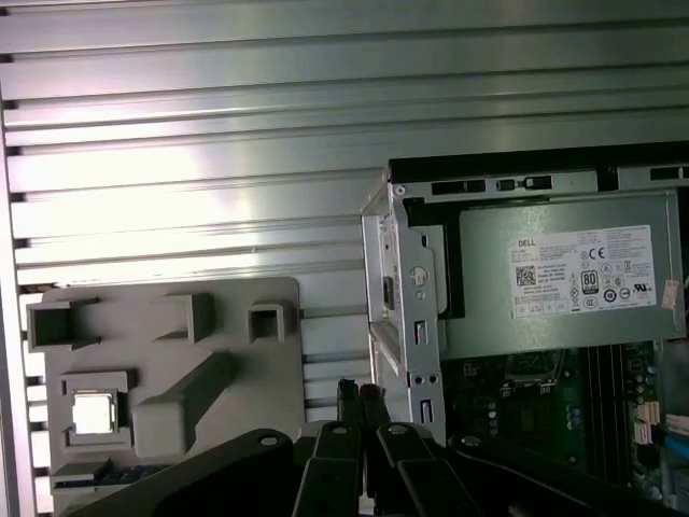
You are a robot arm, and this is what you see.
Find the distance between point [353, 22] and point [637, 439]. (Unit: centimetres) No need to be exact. ~44 centimetres
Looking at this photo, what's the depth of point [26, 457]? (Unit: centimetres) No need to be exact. ~37 centimetres
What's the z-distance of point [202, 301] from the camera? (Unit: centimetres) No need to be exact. ~35 centimetres
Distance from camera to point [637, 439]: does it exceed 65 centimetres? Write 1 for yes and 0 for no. 0
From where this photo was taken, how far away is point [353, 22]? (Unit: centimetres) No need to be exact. ~37 centimetres
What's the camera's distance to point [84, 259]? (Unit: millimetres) ~368 millimetres
